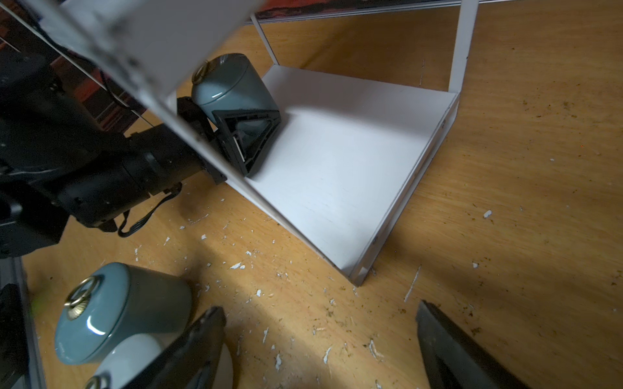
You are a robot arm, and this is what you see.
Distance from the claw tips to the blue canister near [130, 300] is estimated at 19.3 centimeters.
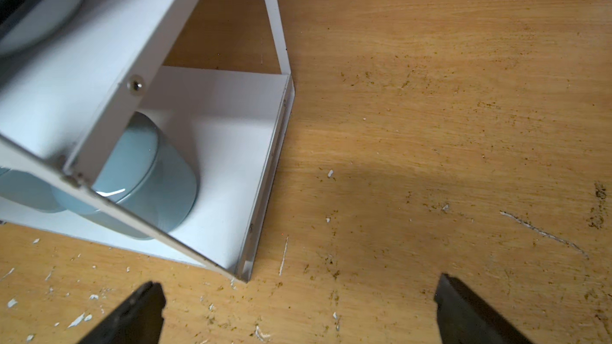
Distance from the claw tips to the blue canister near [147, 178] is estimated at 14.5 centimeters.
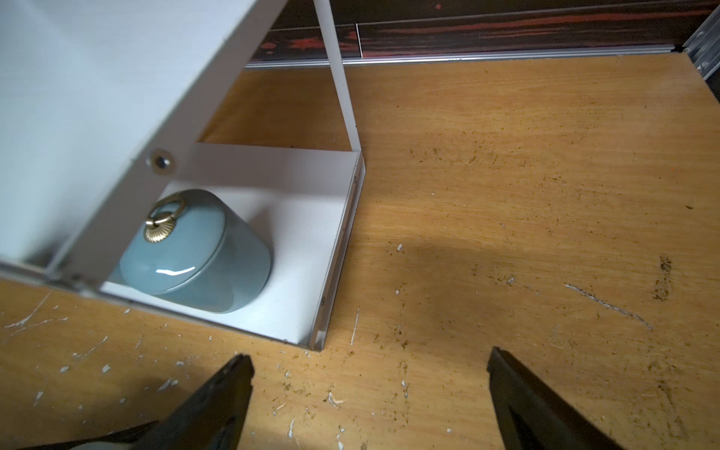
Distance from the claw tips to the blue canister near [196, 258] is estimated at 13.5 centimeters.
